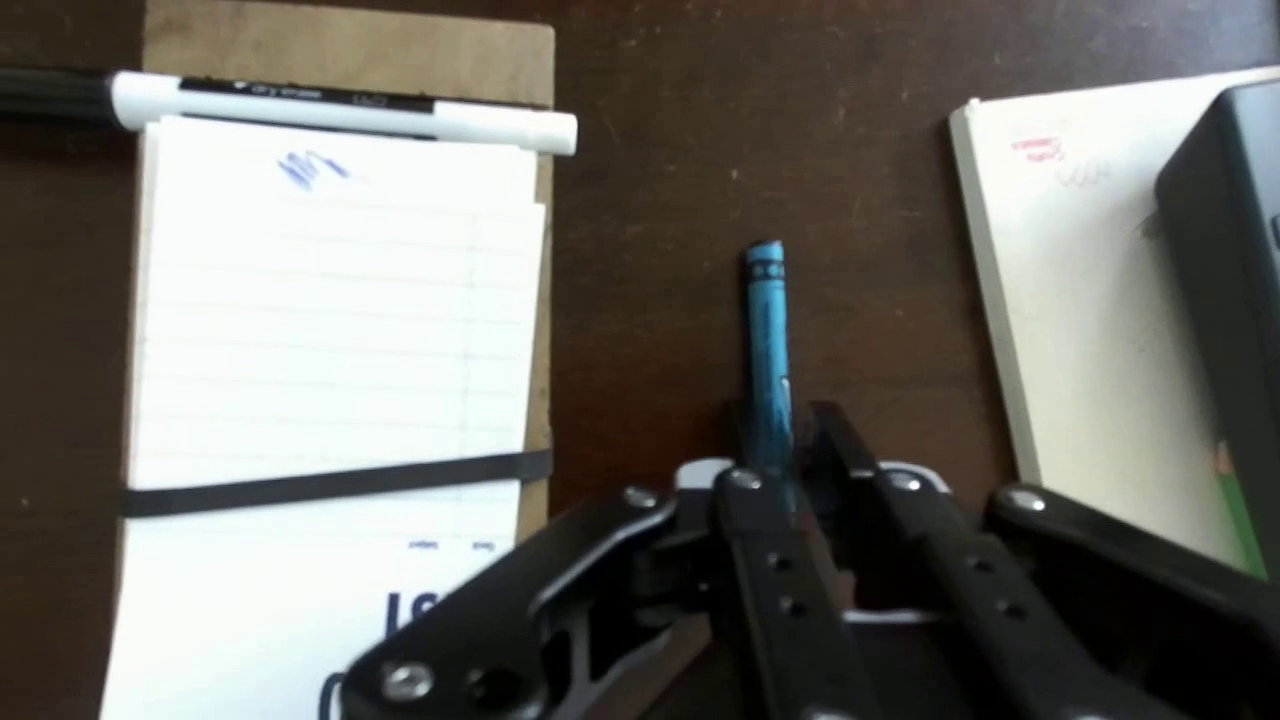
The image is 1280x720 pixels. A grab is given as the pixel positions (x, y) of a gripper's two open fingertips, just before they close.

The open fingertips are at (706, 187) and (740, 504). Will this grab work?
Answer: No

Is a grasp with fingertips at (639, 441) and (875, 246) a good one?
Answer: No

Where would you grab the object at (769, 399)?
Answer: [[743, 185], [779, 499]]

